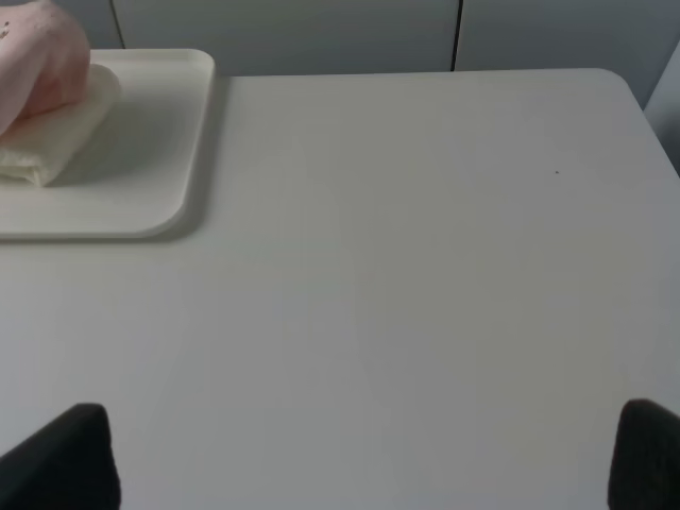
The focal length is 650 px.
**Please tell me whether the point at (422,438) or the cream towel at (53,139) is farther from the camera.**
cream towel at (53,139)

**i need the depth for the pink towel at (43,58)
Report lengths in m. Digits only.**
0.479

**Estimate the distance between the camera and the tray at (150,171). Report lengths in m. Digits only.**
0.543

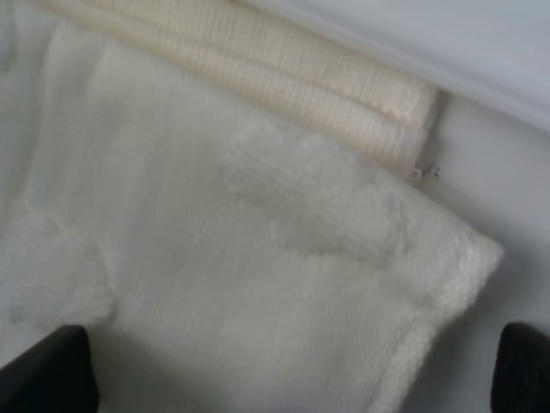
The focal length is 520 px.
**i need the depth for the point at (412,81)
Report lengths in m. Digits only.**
0.110

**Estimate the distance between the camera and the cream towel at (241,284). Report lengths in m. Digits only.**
0.117

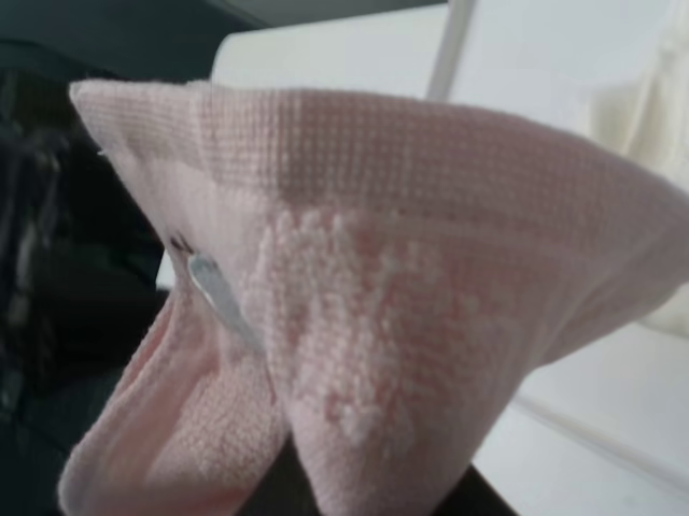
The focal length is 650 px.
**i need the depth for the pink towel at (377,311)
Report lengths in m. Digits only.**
0.087

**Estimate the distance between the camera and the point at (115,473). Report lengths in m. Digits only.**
0.094

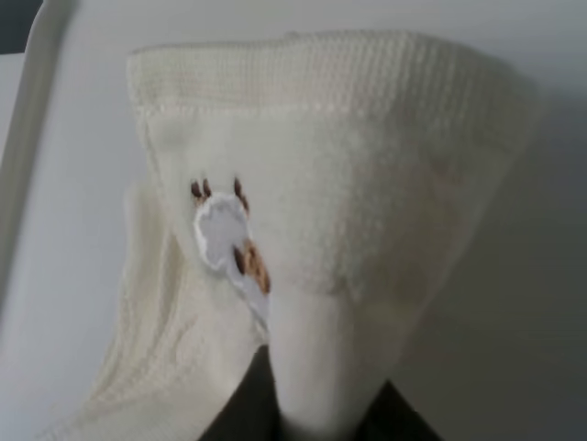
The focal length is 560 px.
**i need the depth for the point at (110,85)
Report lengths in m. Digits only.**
0.269

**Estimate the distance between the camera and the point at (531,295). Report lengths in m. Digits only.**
0.165

